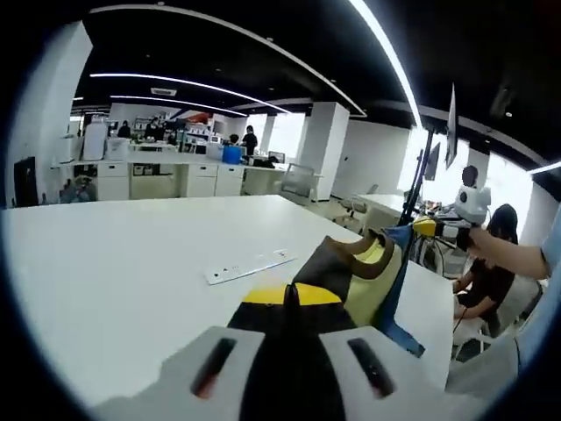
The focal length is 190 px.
Input: Using depth, how far is the point at (396,98) from the point at (271,114)? Answer in a sentence.
Output: distance from the point at (396,98) to the point at (271,114) is roughly 4.28 m
Input: How do the point at (396,98) and the point at (179,182) compare, which is closer to the camera? Answer in a sentence.
Output: Weighing the point at (396,98) against the point at (179,182) for camera distance, the nearer is the point at (179,182).
Input: Determine whether the point at (408,105) is positioned at a distance of less than 2 m from the camera. (yes/no)
Output: No.
Input: quick check: the point at (399,144) or the point at (271,114) closer to cam? Answer in a sentence.
Output: The point at (399,144) and the point at (271,114) differ in depth, and the closer of them is the point at (399,144).
Input: Let me know the depth of the point at (322,195). Answer in a sentence.
Output: The point at (322,195) lies at roughly 4.44 m from the camera.
Input: How far into the scene is the point at (413,117), counting from the camera? Answer in a sentence.
Output: In camera coordinates, the point at (413,117) has a depth of 3.46 m.
